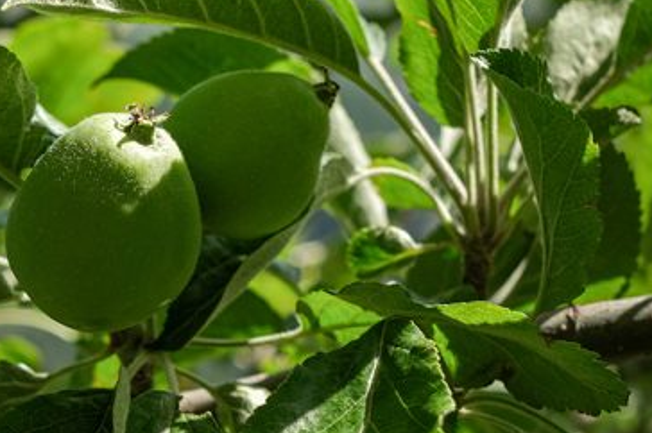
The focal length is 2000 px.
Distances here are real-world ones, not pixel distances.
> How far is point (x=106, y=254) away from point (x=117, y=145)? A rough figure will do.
0.02 meters.
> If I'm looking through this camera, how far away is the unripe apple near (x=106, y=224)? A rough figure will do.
0.37 meters.
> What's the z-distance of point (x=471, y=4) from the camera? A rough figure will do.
0.42 meters.
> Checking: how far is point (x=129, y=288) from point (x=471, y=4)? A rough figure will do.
0.11 meters.
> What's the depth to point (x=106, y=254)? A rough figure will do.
0.37 meters.
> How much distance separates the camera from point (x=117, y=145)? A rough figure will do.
0.37 meters.
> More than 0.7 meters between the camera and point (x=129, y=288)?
No.
